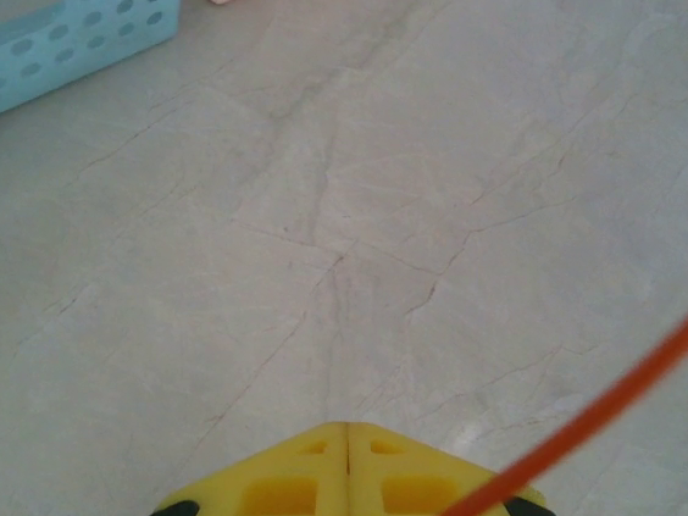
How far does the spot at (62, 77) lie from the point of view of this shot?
0.212 m.
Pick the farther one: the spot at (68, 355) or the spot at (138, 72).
The spot at (138, 72).
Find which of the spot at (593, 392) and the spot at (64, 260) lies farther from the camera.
The spot at (593, 392).
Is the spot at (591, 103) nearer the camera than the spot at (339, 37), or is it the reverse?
The spot at (339, 37).
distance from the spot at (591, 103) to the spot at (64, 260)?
0.348 m.
